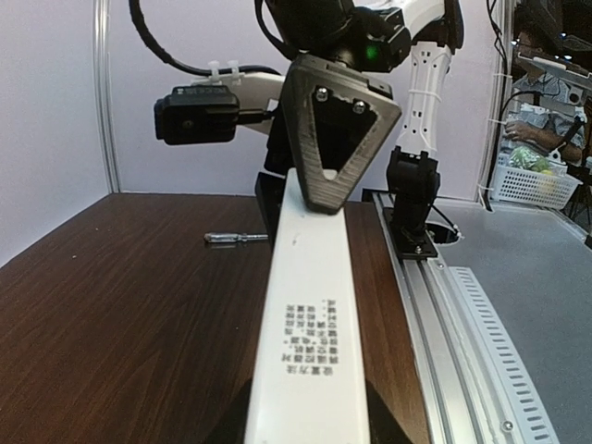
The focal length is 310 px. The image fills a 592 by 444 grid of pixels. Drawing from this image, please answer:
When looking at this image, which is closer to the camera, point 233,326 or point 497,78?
point 233,326

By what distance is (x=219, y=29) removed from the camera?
615 mm

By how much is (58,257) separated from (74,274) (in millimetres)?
87

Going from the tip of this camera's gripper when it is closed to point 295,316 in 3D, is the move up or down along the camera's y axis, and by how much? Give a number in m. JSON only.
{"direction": "up", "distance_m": 0.028}

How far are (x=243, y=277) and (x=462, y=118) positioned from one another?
605mm

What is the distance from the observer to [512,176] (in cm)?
69.3

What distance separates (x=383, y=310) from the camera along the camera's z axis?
1.209ft

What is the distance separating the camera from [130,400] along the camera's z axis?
0.760ft

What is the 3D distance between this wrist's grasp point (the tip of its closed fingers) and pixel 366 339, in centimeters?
24.7

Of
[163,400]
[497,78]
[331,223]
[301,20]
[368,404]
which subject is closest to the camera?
[368,404]

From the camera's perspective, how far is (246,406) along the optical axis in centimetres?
7.4

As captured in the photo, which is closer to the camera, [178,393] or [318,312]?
[318,312]

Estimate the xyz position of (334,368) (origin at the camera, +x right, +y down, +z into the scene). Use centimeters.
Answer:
(0.8, 3.5, 7.5)

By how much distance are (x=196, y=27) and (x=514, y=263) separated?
2.781 ft

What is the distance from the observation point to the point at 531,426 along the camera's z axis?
0.645 ft

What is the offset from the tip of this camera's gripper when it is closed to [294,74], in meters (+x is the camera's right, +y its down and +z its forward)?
(-0.006, -0.134, 0.055)

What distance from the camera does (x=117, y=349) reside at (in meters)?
0.286

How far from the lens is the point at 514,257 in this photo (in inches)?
18.70

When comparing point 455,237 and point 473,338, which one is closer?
point 473,338

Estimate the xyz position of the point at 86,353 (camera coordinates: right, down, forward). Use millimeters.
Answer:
(-242, 136, 272)

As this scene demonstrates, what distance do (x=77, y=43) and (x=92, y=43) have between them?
0.213ft

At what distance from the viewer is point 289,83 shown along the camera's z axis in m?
0.150

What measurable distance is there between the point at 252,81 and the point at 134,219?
0.524 meters

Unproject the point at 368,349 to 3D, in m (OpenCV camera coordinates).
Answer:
(0.068, 0.124, 0.310)

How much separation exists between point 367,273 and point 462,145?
1.502ft

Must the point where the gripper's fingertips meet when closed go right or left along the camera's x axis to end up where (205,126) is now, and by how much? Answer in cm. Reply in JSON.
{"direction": "left", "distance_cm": 6.4}

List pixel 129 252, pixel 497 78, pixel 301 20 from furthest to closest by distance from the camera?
1. pixel 497 78
2. pixel 129 252
3. pixel 301 20
